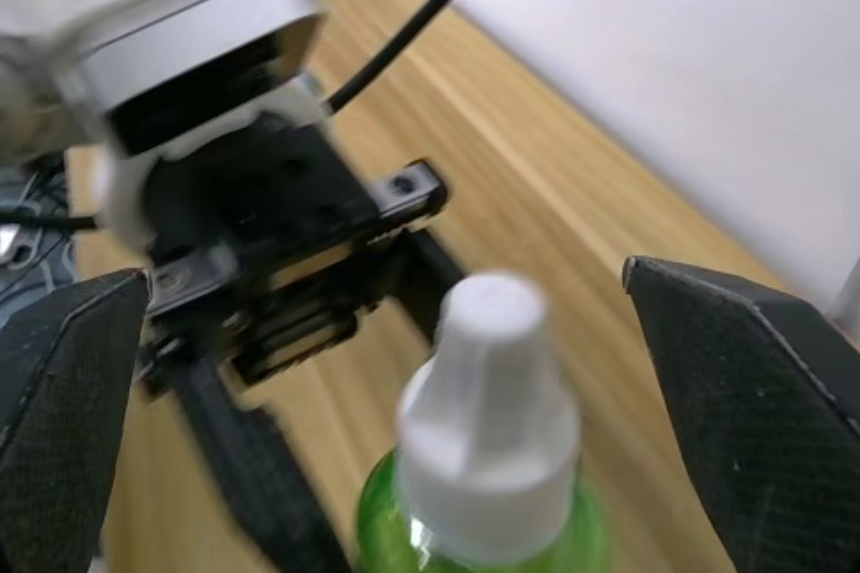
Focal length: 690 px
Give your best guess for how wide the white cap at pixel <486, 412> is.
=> 2.5 cm.
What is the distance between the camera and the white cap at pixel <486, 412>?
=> 8.9 cm.
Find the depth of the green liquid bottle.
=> 9.5 cm.
